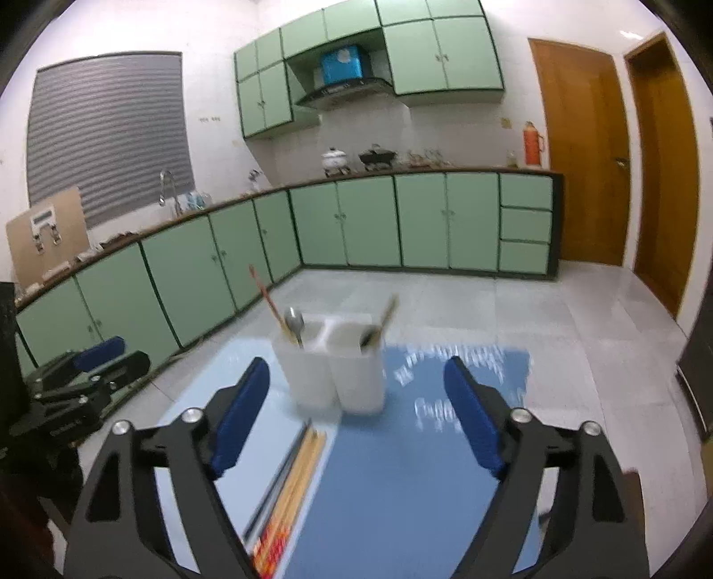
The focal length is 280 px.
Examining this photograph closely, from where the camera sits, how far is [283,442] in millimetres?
332

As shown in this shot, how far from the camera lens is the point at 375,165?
2.056 m

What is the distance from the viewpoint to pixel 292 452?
31.5 centimetres

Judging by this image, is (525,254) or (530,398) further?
(525,254)

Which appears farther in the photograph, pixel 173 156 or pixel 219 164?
pixel 219 164

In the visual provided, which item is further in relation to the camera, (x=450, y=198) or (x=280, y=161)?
(x=280, y=161)

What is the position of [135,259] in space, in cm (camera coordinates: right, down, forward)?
(-118.6, -17.2, 109.8)

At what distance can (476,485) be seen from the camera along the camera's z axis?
23.4cm

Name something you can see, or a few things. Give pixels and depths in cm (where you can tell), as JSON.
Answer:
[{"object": "red-tipped chopstick", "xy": [265, 292]}, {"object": "wooden stick", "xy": [388, 312]}, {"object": "dark-headed utensil", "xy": [368, 339]}, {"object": "metal spoon", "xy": [294, 323], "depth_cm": 39.1}, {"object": "darker blue mat", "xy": [401, 490], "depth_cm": 25.0}]

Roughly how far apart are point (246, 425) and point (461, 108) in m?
2.475

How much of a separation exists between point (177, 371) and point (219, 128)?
6.918 feet

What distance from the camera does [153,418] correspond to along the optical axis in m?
0.955

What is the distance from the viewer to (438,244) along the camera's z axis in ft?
6.226

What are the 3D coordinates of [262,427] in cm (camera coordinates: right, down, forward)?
(-14.2, 20.5, 35.8)

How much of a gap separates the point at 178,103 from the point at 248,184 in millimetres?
1128

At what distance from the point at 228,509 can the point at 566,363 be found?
4.396 feet

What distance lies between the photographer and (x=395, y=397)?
0.388m

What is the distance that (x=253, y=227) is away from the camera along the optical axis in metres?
1.883
